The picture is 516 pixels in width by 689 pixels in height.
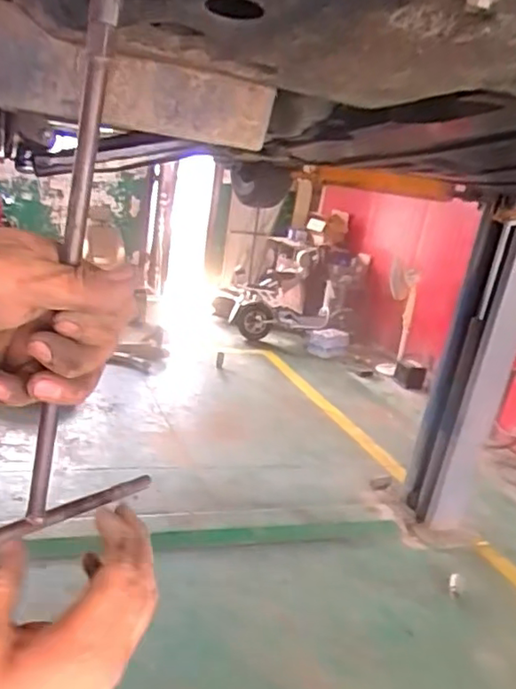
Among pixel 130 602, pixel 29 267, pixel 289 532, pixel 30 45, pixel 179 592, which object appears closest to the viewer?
pixel 29 267

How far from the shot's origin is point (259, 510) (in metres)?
2.725

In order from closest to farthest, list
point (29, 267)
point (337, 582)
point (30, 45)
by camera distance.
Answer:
point (29, 267)
point (30, 45)
point (337, 582)

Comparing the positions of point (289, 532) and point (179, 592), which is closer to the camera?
point (179, 592)

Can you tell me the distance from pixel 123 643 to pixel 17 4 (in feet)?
1.298

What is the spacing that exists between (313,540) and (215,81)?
2453 millimetres

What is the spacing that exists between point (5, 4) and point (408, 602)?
2478 mm

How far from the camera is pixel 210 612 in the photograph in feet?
6.848

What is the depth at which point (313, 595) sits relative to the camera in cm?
230.1

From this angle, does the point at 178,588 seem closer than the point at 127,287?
No

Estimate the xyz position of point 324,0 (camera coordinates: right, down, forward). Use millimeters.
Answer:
(29, -159, 303)

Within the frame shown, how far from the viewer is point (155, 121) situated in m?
0.442

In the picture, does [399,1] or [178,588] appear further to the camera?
[178,588]

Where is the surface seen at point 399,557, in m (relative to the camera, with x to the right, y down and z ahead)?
(0.617, 0.946, 2.649)

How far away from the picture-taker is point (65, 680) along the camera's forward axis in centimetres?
28.7

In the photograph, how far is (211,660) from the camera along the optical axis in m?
1.904

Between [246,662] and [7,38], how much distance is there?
78.88 inches

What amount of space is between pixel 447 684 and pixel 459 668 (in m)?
0.098

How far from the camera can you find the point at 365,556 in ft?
8.563

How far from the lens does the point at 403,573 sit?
2.548m

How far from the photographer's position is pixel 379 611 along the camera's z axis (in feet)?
7.545

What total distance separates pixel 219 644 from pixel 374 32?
203.7 cm

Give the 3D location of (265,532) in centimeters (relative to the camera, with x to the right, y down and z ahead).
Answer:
(3.2, 83.3, 259.6)
